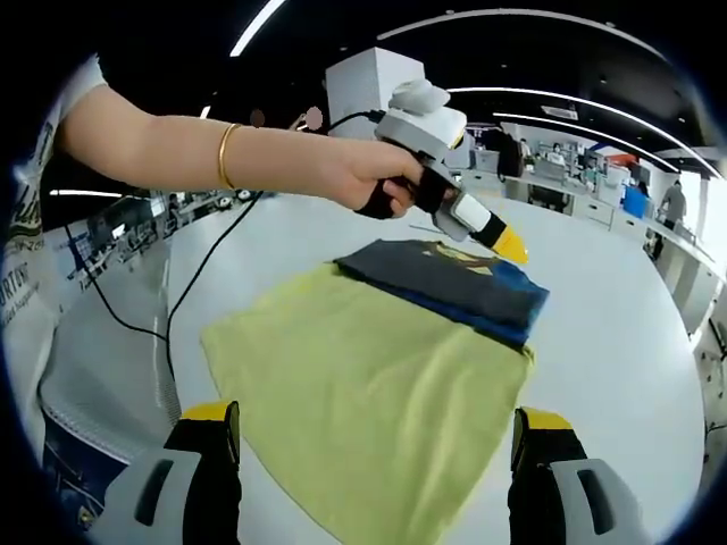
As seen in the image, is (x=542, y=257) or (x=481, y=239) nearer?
(x=481, y=239)

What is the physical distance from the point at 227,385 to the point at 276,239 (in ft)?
1.594

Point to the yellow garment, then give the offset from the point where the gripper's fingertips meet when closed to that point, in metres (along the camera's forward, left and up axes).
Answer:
(375, 392), offset (0.081, 0.010, -0.033)

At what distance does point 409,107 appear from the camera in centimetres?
15.1

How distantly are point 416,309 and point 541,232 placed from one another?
50.7 centimetres

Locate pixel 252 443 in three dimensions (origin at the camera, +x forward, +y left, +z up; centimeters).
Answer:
(16.3, 10.6, -13.0)

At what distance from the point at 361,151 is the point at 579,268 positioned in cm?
48.6

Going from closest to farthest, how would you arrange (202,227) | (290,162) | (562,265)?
1. (290,162)
2. (562,265)
3. (202,227)

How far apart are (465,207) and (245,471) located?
281 mm

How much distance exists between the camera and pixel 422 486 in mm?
130

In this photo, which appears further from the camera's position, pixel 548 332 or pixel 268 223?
pixel 268 223

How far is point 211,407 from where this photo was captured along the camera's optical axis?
0.259ft

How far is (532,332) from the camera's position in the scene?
246 millimetres

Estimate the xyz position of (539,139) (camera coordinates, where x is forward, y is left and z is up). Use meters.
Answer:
(4.041, -4.193, 3.989)

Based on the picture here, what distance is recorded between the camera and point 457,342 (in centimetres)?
24.9

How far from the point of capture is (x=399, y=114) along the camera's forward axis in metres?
0.155

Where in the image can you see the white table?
[613, 295]

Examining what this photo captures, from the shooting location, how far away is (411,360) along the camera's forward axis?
0.235 m

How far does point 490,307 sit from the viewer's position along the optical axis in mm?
287
